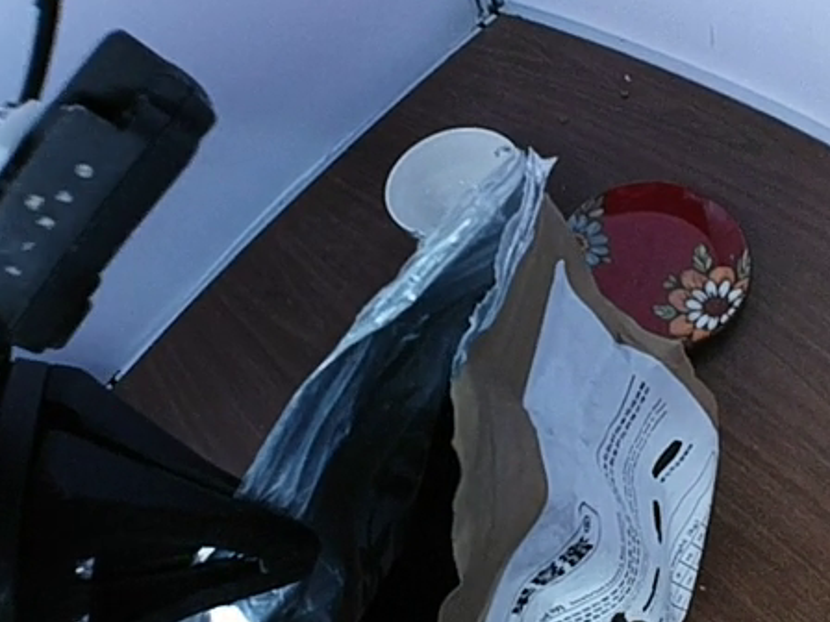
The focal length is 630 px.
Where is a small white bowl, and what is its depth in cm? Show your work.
Location: (449, 163)
Edges: (393, 216), (485, 129)
Apparent size = √((485 − 393)² + (216 − 129)²) = 127 px
True size ≈ 11.0 cm
Distance = focal length × true size / apparent size = 630 × 11.0 / 127 = 54.6 cm
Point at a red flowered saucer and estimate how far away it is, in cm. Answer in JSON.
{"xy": [667, 256], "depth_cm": 46.5}
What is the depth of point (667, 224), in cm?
47.6
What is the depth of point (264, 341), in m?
0.575
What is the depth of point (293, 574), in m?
0.157
